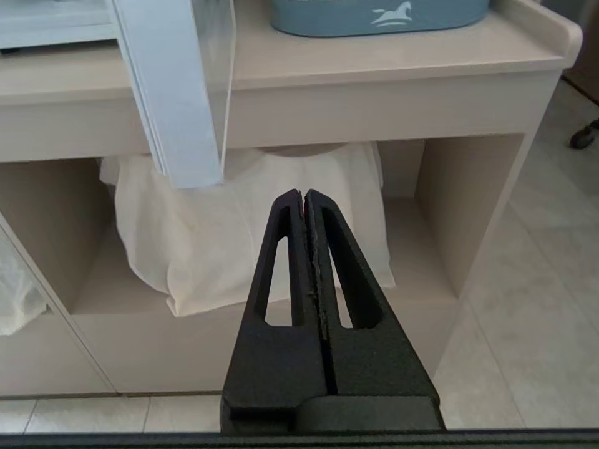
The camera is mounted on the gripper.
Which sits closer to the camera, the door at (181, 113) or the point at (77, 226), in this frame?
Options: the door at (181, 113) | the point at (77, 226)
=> the door at (181, 113)
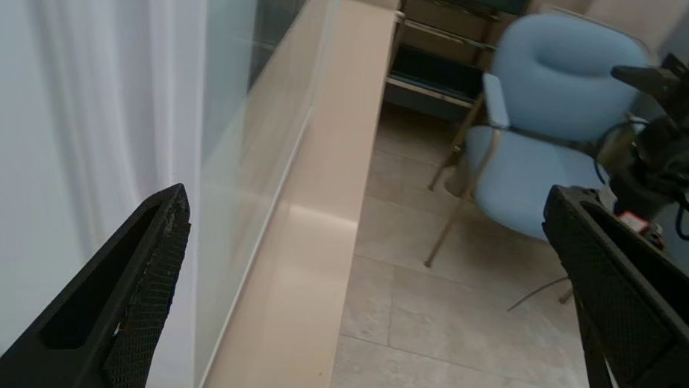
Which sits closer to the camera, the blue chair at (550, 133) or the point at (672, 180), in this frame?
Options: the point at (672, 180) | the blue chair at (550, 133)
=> the point at (672, 180)
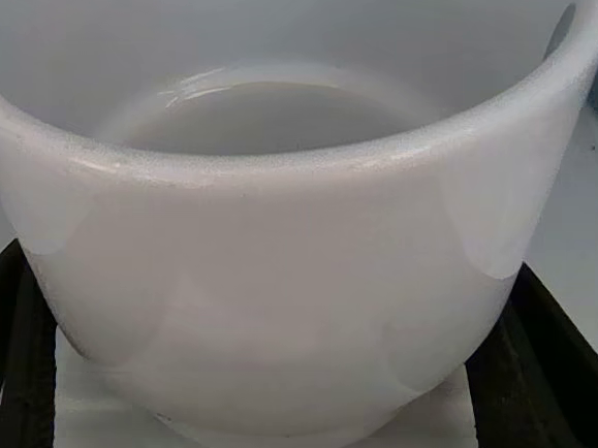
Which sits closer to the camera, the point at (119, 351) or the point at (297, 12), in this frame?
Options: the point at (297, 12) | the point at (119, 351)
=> the point at (119, 351)
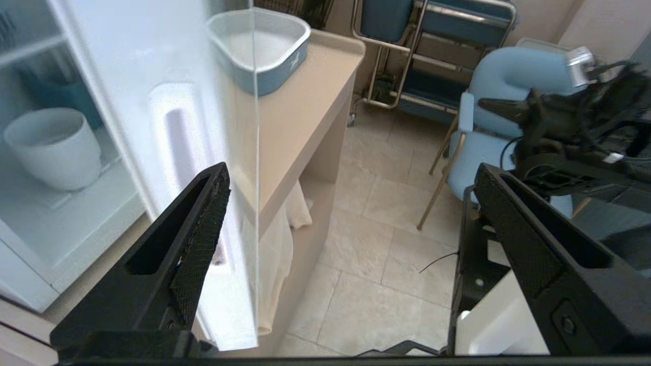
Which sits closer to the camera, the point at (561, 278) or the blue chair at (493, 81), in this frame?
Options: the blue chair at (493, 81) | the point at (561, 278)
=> the point at (561, 278)
